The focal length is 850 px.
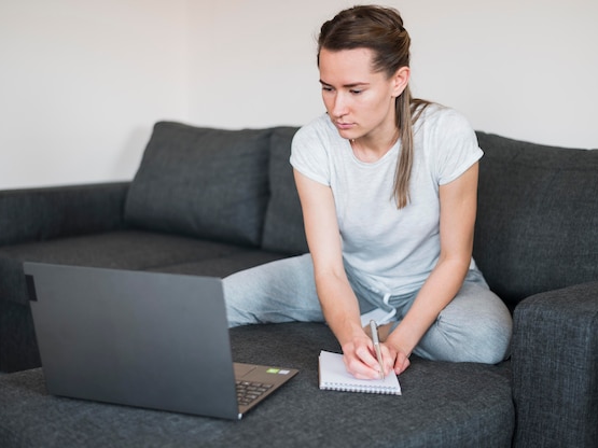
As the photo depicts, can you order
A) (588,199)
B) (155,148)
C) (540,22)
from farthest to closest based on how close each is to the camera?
(155,148) → (540,22) → (588,199)

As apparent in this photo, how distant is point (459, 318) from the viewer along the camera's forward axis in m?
1.79

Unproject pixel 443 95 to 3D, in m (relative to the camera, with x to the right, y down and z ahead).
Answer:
(0.48, -0.43, 2.84)

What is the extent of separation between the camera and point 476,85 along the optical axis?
9.01 ft

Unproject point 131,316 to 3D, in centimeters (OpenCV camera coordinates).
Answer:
(-27, 15, 136)

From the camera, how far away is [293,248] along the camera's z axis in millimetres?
2764

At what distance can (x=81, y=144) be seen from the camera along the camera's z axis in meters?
3.76

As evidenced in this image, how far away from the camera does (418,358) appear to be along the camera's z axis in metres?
1.83

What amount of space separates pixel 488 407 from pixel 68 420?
0.75m

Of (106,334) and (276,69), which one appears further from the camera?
(276,69)

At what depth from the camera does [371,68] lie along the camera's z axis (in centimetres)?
176

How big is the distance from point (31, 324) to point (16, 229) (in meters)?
0.42

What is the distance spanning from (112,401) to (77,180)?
8.01 feet

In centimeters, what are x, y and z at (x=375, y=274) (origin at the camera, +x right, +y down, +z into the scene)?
(18, 12, 204)

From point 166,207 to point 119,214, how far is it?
29 centimetres

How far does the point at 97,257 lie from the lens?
274cm

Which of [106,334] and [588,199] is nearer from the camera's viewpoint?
[106,334]

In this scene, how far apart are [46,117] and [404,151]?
7.18ft

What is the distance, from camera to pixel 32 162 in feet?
11.8

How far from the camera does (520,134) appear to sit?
264 centimetres

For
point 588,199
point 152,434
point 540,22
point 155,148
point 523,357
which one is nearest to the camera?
point 152,434

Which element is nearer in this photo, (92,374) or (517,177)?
(92,374)

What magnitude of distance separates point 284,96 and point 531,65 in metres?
1.17
